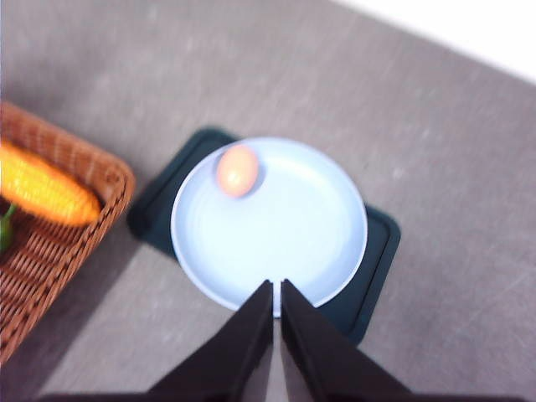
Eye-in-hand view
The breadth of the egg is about 4.3 cm.
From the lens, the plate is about 39.6 cm away.
